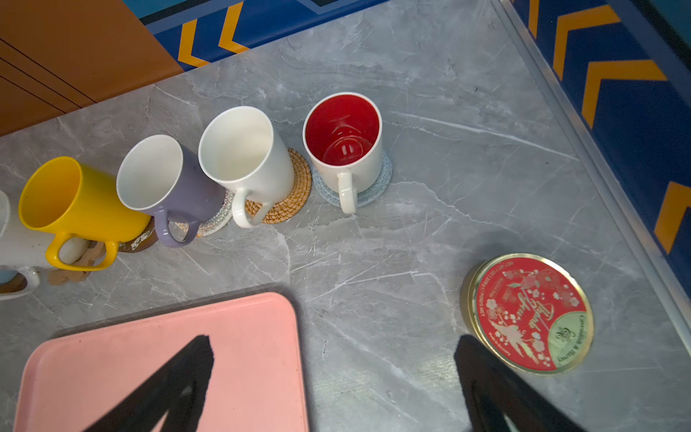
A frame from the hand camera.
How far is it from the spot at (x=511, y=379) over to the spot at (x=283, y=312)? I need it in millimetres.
About 262 millimetres.
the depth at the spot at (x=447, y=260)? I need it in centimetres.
The depth is 28.1 centimetres.
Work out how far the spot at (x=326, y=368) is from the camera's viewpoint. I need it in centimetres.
The spot at (x=326, y=368) sits about 27.2 centimetres away.
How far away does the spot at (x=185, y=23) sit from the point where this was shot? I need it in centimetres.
It's 40.5 centimetres away.
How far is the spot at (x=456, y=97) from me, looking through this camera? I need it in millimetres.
The camera is 336 millimetres from the spot at (x=456, y=97).
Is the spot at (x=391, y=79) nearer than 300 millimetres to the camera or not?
No.
